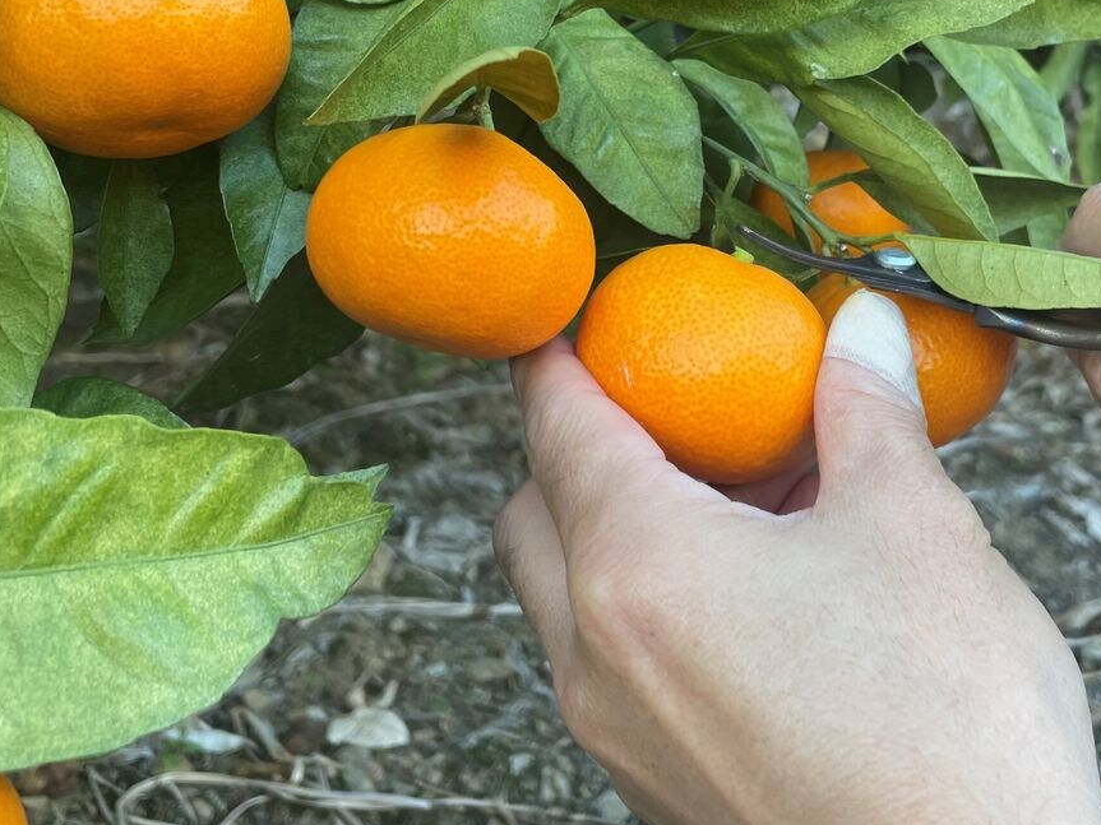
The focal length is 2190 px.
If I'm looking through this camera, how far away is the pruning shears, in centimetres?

Along the camera's viewing axis, the pruning shears is 51.5 centimeters out.

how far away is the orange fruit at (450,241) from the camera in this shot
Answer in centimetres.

The distance from the camera to the orange fruit at (450,241) is 43.1 centimeters.

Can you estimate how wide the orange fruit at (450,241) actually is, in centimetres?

The estimated width of the orange fruit at (450,241) is 5.8 centimeters.

